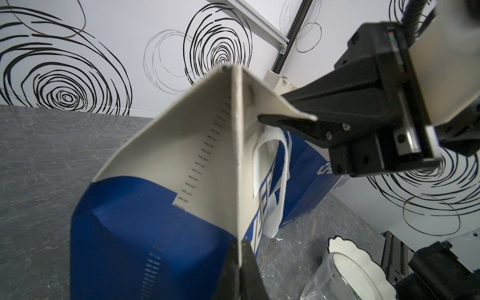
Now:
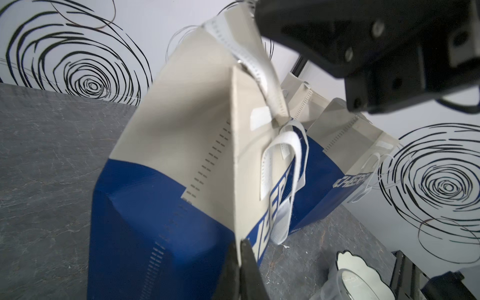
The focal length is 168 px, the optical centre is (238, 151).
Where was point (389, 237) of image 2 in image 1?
[377, 220]
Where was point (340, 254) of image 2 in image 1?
[331, 240]
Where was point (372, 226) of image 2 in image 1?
[361, 211]
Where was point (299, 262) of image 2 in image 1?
[293, 252]
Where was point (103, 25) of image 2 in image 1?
[73, 34]
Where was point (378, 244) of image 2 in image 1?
[368, 227]
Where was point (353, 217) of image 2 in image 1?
[342, 204]
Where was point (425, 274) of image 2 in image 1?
[412, 250]
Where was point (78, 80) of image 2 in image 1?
[50, 93]
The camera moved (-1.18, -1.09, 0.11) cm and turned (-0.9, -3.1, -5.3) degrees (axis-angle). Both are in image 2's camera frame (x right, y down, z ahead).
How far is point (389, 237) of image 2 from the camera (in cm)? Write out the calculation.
Same point in image 1: (377, 220)
Lens distortion: small, but non-square pixels can throw off triangulation
Estimated depth ≈ 59.3 cm
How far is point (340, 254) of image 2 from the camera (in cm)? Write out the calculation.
Same point in image 1: (331, 240)
Lens distortion: small, but non-square pixels can throw off triangulation
Estimated depth ≈ 35.9 cm
